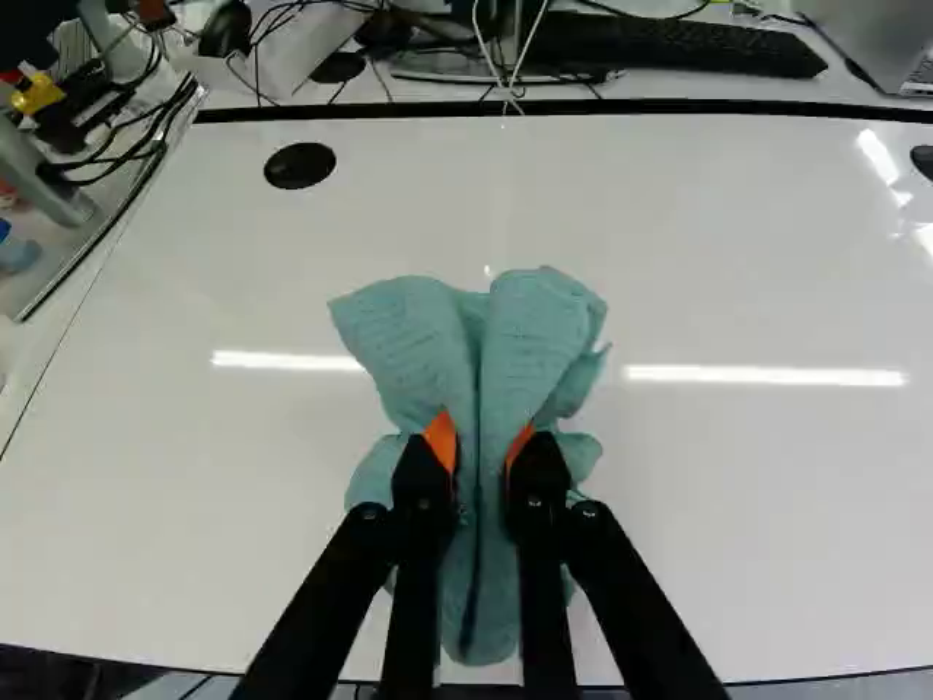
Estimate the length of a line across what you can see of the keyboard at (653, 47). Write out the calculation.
Actual size ≈ 41.0 cm
Edge pixels: (534, 39), (823, 60)
Apparent size = sqrt((823 - 534)^2 + (60 - 39)^2) = 290 px
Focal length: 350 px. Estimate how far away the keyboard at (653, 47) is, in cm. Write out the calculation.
Distance from the camera = focal length * actual size / apparent size = 350 * 41.0 / 290 = 49.5 cm
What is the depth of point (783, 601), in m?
0.23
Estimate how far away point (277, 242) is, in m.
0.37
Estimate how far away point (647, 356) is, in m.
0.31
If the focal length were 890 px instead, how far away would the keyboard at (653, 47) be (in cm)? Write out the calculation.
Distance from the camera = focal length * actual size / apparent size = 890 * 41.0 / 290 = 125.8 cm
